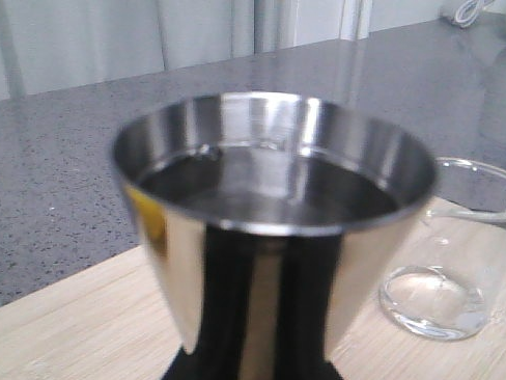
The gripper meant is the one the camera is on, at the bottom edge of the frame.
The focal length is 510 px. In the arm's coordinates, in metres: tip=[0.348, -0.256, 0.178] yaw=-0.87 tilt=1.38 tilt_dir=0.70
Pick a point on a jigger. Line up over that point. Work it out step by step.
Jigger: at (274, 201)
Where the gripper would land: (250, 373)
Gap right in the picture ~ 0.002 m
Gap up in the picture ~ -0.001 m
Picture right, in the arm's axes = (cos(yaw), sin(yaw)) = (cos(-0.87), sin(-0.87)) = (0.645, -0.764)
Picture up, in the arm's axes = (-sin(yaw), cos(yaw)) = (0.764, 0.645)
Move = gap right * picture right + gap up * picture up = 0.002 * (0.645, -0.764) + (-0.001) * (0.764, 0.645) = (0.001, -0.002) m
Target = tip + move = (0.348, -0.256) + (0.001, -0.002) = (0.349, -0.258) m
Length of the move = sqrt(0.001**2 + (-0.002)**2) = 0.002 m
Lined up already (within 0.02 m)? 0.002 < 0.02, so yes
